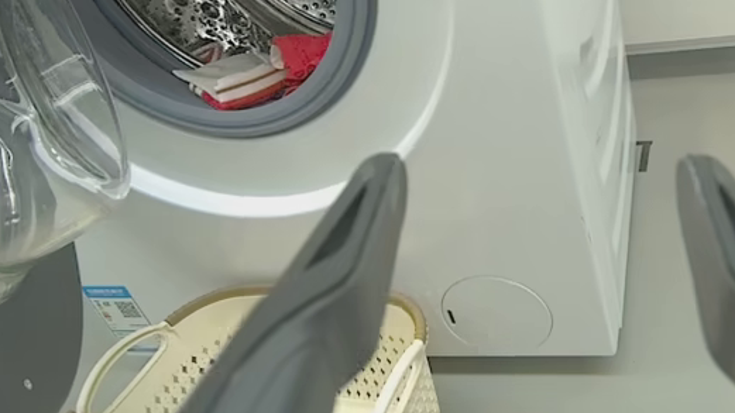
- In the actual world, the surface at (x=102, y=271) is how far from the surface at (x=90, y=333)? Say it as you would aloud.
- Twenty-five centimetres.
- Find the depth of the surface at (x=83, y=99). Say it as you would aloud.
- Forty-nine centimetres.
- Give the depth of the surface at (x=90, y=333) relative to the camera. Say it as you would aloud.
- One hundred one centimetres.
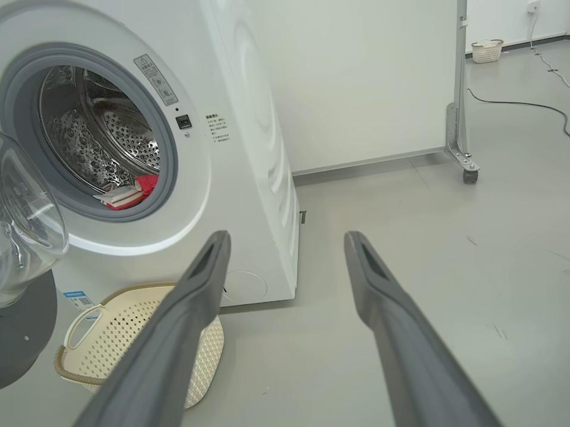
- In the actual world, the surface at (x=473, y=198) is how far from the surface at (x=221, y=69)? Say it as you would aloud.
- Eighty-three centimetres.
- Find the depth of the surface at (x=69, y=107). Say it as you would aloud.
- Sixty-three centimetres.
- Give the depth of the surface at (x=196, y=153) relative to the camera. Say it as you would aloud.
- Forty-nine centimetres.
